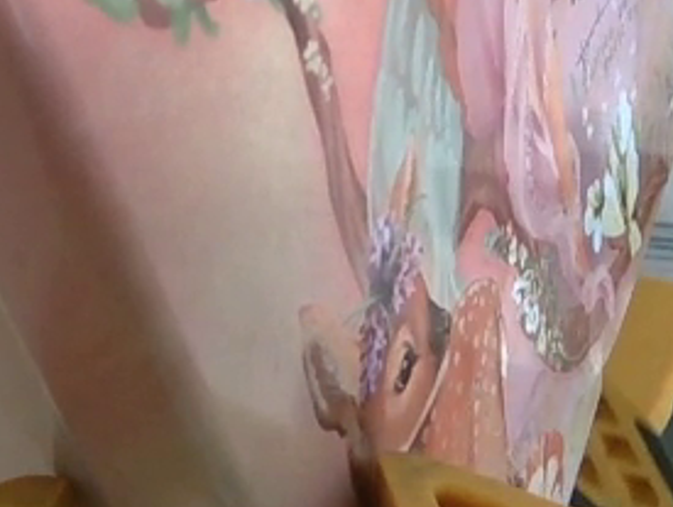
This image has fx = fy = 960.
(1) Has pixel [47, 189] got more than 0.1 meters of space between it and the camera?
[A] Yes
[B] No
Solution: [B]
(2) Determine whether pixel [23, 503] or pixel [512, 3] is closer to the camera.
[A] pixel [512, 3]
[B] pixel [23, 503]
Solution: [B]
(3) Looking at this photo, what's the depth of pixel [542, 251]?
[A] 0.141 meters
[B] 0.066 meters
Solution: [A]
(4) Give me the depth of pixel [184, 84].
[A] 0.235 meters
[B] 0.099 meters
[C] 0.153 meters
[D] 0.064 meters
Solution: [D]
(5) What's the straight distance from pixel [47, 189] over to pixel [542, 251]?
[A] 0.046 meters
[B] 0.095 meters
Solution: [B]
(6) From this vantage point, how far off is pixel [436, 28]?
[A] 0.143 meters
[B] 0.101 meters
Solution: [B]
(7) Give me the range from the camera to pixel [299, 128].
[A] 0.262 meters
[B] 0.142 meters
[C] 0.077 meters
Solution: [C]
